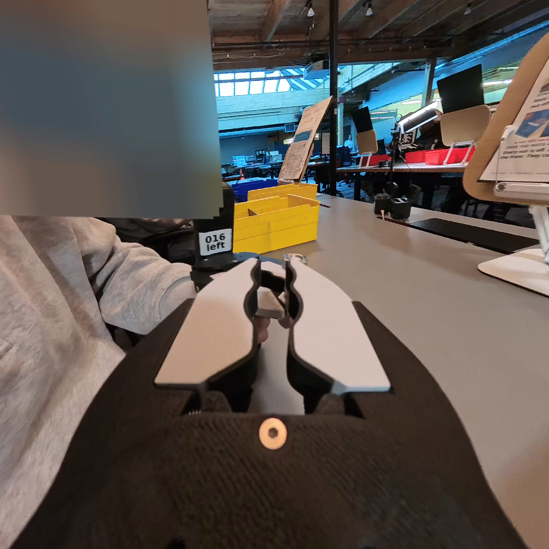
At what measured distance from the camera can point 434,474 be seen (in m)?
0.04

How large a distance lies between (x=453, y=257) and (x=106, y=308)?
2.023 feet

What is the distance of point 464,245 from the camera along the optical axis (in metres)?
0.50

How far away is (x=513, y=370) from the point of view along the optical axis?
230 millimetres

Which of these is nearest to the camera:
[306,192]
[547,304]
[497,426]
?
[497,426]

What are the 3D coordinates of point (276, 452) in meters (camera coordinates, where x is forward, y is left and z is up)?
(0.048, 0.000, -0.037)

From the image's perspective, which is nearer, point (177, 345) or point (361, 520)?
point (361, 520)

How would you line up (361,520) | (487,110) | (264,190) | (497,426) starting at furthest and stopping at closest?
(487,110), (264,190), (497,426), (361,520)

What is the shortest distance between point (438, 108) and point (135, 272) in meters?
2.43

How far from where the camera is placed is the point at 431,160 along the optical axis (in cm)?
198.5

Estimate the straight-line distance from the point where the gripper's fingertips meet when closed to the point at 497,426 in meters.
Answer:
0.23

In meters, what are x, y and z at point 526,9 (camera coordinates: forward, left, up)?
(4.781, -5.226, 5.505)

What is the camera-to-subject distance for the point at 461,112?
1.57 metres

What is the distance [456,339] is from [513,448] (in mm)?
118

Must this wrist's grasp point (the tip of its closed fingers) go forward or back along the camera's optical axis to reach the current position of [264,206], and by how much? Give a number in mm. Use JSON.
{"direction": "forward", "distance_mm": 593}

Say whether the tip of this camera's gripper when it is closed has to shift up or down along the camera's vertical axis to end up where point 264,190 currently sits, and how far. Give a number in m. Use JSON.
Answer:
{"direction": "up", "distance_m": 0.399}

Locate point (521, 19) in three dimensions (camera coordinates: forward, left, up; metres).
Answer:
(4.937, -5.286, 5.463)

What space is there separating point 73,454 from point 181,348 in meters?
0.03

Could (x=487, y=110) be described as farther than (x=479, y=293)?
Yes

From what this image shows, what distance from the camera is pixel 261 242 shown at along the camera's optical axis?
578 mm

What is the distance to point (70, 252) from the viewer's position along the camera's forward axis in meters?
0.30

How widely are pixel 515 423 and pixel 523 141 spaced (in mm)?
360

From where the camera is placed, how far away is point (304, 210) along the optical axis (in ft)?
1.88

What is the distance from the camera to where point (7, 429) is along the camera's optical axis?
0.16 m

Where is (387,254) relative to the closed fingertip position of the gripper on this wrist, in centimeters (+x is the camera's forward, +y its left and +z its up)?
(35.4, -24.5, 3.5)

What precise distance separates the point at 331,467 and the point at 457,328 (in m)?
0.33

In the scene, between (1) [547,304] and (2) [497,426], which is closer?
(2) [497,426]
